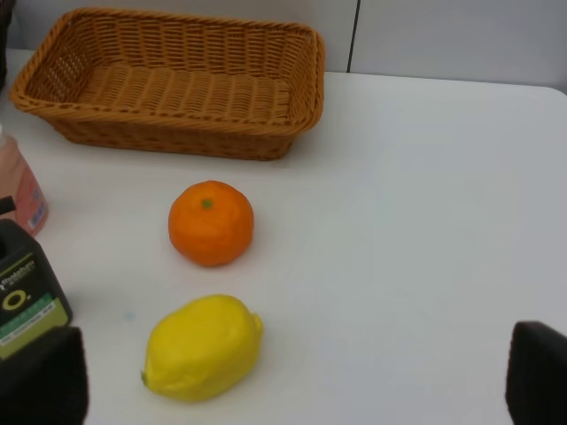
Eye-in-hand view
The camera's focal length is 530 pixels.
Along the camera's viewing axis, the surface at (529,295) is 46 cm out.
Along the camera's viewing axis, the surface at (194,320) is 37 cm out.
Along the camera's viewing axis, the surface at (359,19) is 64 cm out.
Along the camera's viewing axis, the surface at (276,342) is 42 cm out.
